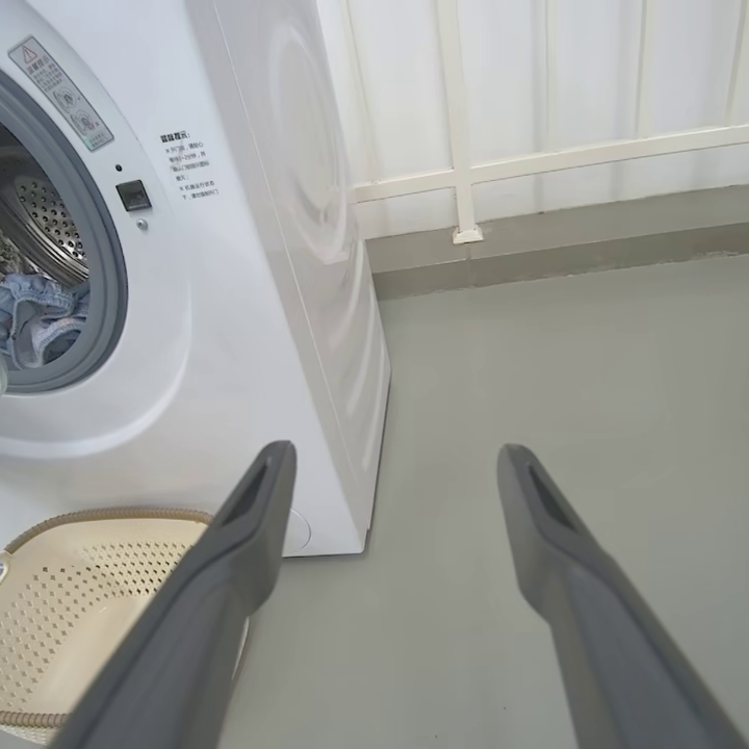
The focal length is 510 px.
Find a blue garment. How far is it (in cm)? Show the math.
Location: (35, 313)
Endpoints: (34, 367), (39, 276)
Size in pixels = √((39 − 34)² + (367 − 276)²) = 91 px
True size ≈ 9.3 cm
Distance = focal length × true size ÷ size in pixels = 510 × 9.3 ÷ 91 = 52.1 cm
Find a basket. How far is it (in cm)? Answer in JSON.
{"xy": [8, 672], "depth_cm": 53.0}
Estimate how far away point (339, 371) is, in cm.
57.0
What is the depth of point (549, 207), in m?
1.20
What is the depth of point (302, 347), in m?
0.45
